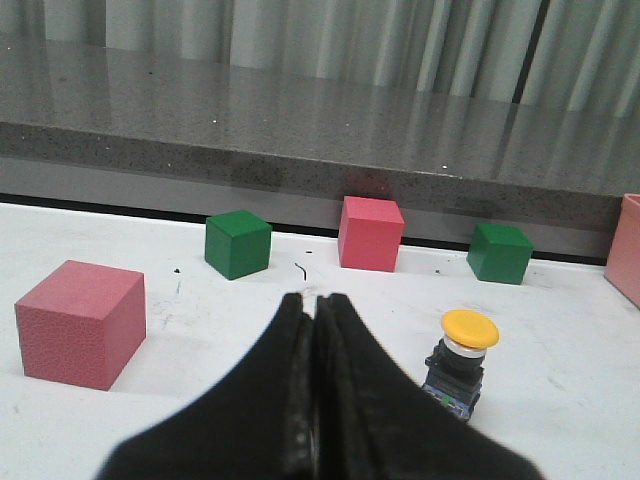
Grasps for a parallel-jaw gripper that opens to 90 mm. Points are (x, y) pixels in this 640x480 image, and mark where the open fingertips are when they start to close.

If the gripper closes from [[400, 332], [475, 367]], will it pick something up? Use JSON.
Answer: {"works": false, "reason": "finger_hits_object"}

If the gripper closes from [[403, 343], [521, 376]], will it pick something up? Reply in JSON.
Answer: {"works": true}

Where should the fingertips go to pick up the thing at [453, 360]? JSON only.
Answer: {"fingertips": [[422, 328], [503, 396]]}

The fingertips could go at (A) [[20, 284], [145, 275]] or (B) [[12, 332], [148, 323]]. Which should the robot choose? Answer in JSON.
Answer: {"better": "B", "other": "misses"}

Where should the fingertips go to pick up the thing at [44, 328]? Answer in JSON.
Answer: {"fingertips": [[13, 329], [154, 310]]}

